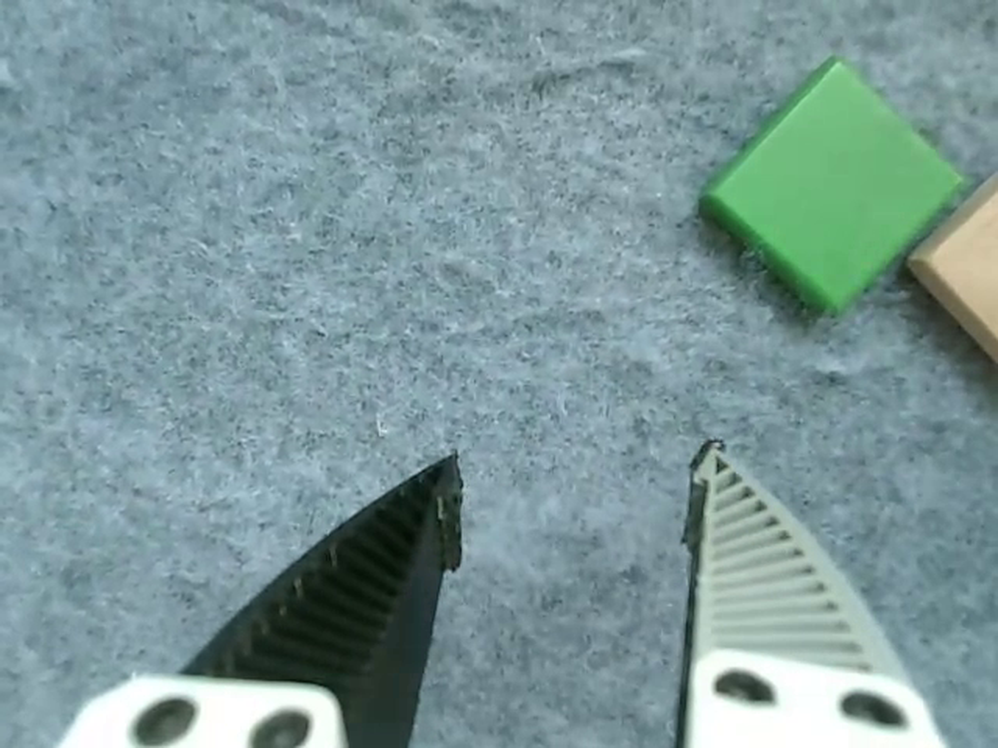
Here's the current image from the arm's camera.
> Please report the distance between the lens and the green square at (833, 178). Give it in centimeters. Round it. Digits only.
13
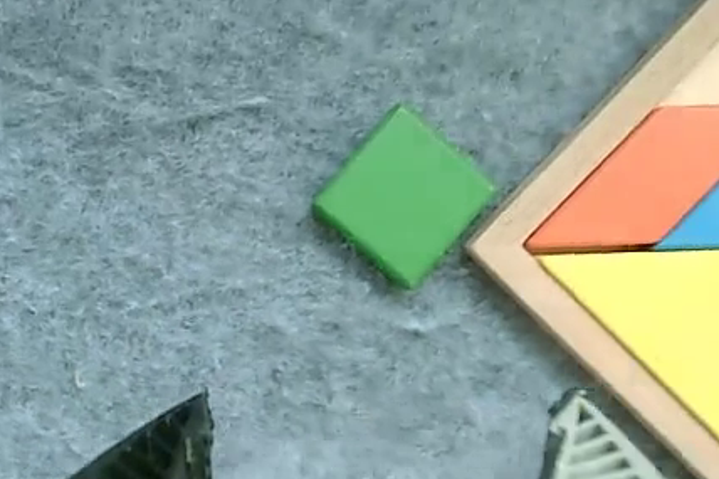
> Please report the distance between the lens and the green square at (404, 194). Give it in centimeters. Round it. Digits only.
20
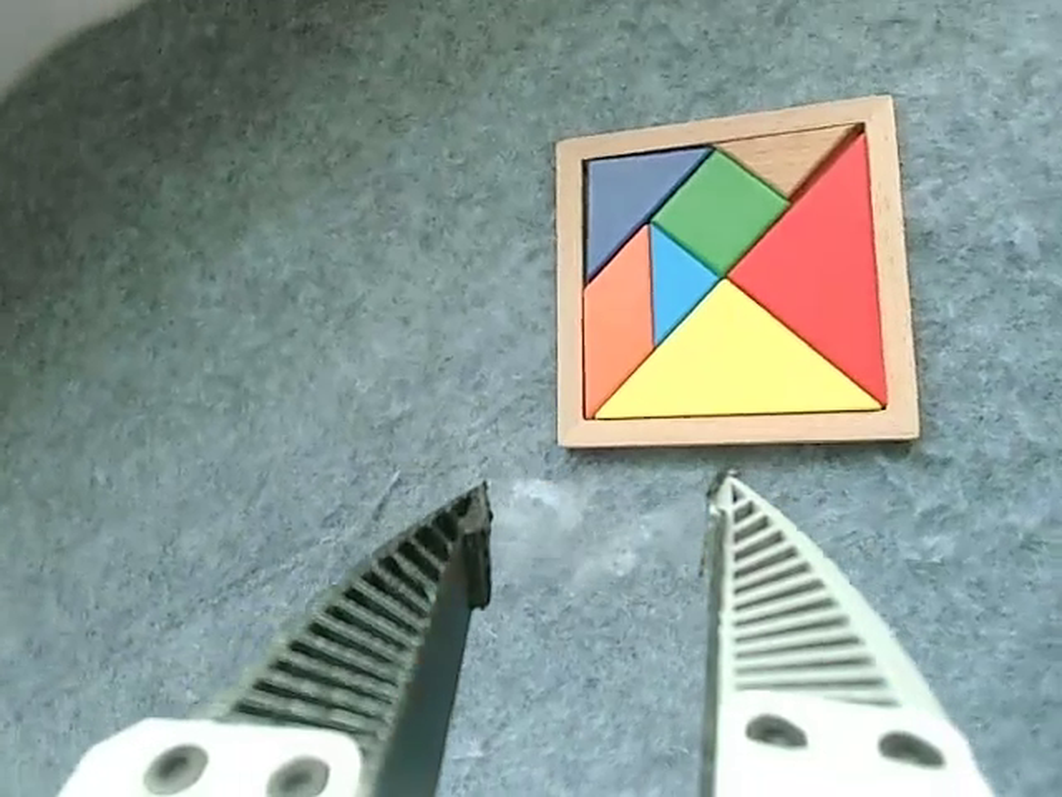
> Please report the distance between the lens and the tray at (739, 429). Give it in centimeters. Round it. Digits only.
26
